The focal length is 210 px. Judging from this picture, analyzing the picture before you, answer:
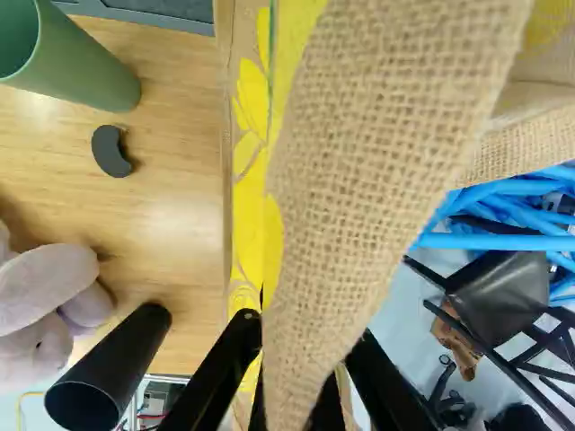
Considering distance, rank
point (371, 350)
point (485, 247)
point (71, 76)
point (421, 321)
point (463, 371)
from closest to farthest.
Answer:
point (371, 350) → point (71, 76) → point (485, 247) → point (463, 371) → point (421, 321)

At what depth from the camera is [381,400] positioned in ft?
0.285

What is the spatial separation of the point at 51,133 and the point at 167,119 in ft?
0.571

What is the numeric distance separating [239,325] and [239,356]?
0.050 ft

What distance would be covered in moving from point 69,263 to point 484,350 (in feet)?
4.510

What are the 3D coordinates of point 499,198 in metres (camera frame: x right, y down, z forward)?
(0.971, -0.118, 0.999)

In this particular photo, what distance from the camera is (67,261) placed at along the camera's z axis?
0.297 m

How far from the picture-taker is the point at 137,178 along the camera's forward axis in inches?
13.30

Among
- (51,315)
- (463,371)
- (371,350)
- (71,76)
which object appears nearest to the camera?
(371,350)

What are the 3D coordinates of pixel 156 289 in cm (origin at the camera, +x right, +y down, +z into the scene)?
(-25.1, 11.9, 38.5)

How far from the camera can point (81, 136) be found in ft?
1.034

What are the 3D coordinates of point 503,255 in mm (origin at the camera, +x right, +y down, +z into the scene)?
(791, 121, 799)

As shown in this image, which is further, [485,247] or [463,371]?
[463,371]

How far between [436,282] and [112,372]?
1.017 meters

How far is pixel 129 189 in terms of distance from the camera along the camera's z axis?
341mm

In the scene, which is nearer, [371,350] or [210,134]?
[371,350]

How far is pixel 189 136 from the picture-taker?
333mm

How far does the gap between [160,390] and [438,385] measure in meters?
1.643

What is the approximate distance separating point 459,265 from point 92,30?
1.709 metres

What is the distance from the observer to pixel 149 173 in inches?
13.32

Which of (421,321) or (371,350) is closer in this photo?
(371,350)

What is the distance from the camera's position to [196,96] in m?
0.321

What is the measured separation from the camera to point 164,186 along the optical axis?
0.345m
